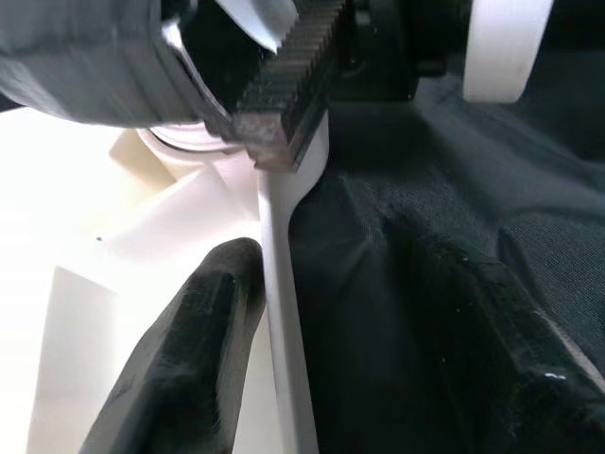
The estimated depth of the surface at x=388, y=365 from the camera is 3.6 inches.
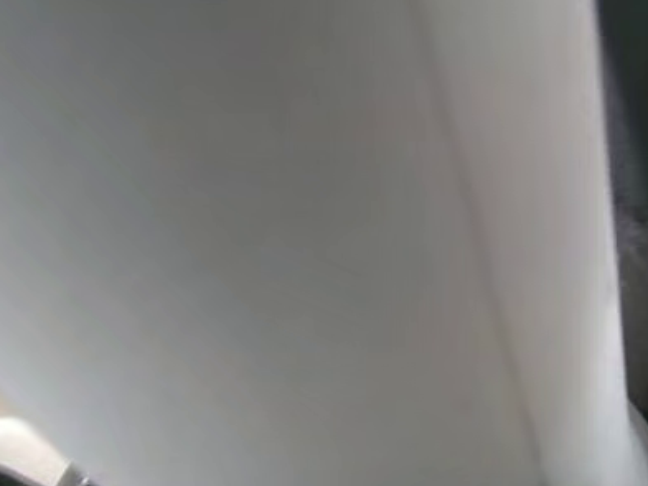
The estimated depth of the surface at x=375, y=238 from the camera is 1.9 inches.
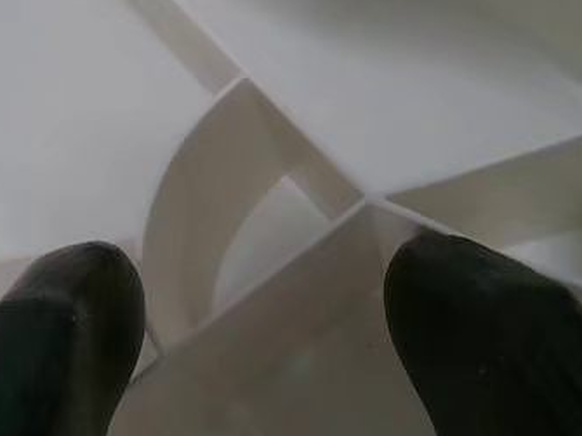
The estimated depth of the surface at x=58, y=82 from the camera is 6.5 inches.
